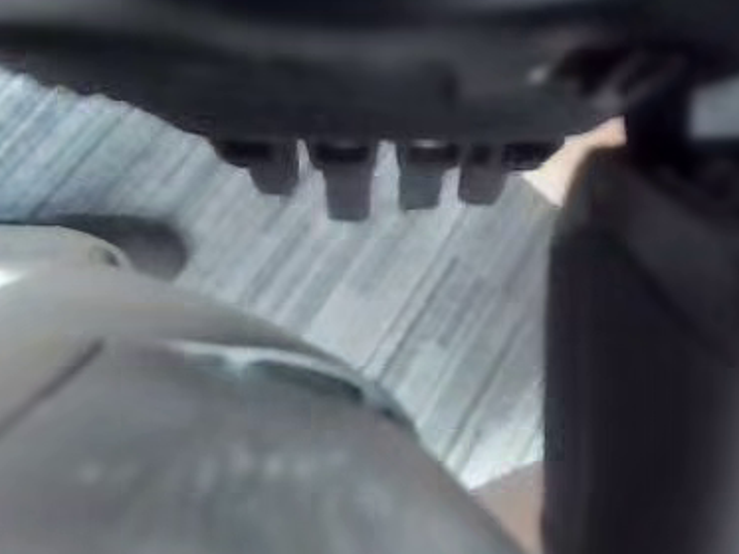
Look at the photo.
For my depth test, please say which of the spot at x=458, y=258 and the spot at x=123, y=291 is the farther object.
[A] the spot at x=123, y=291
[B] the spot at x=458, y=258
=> [B]
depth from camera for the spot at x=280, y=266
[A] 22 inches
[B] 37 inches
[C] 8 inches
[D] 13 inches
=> [A]
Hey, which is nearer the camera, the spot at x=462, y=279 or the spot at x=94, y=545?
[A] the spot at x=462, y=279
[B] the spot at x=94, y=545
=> [B]
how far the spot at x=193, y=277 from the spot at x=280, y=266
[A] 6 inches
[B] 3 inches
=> [B]
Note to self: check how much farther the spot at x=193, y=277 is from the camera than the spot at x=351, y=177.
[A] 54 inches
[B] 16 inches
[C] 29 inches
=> [B]
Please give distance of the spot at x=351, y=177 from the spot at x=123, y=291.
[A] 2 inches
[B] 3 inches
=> [B]
